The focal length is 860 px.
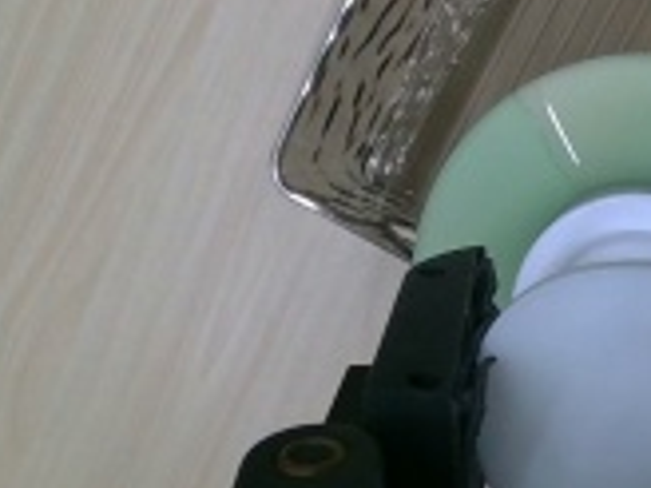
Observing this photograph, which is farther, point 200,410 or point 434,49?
point 200,410

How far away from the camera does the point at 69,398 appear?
0.413 metres

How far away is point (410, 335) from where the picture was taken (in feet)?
0.298

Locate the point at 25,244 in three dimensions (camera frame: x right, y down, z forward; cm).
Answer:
(-12.5, 0.1, 41.2)

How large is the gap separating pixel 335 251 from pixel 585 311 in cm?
27.0

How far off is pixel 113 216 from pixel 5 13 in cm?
9.5

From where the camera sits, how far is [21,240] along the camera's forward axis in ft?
1.355

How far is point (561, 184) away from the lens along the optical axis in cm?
15.0

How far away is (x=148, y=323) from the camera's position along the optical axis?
0.394m

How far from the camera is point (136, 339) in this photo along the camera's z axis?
39.8 cm

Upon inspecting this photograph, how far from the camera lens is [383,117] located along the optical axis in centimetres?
33.2

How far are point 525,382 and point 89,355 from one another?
1.119 ft

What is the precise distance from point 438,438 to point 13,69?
365 millimetres

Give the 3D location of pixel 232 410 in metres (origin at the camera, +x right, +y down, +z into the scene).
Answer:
(-0.038, 0.072, 0.384)

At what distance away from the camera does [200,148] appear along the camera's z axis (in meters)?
0.376

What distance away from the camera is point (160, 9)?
37.6cm

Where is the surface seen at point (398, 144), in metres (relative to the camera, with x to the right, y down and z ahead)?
(0.029, -0.038, 0.340)

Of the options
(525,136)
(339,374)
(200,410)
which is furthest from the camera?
(200,410)

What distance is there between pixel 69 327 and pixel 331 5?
0.595 ft

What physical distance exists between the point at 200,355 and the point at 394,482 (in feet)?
1.026

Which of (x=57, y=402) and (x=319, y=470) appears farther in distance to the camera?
(x=57, y=402)

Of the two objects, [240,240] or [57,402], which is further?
[57,402]

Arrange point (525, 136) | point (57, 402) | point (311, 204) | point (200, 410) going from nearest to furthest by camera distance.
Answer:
point (525, 136)
point (311, 204)
point (200, 410)
point (57, 402)
